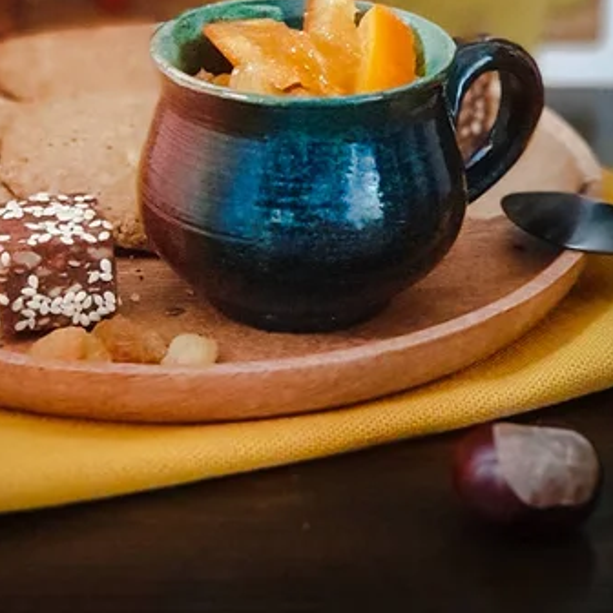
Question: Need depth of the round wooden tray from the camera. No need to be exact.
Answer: 28 in

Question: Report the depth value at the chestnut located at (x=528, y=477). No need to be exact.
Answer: 25 in

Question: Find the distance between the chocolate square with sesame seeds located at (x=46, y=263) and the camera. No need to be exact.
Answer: 27 in

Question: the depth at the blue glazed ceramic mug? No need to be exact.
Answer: 26 in

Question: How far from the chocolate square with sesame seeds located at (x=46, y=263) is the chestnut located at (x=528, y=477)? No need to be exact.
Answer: 6 in

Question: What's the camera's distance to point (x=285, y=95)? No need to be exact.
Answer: 27 in

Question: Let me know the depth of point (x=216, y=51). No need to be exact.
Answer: 28 in

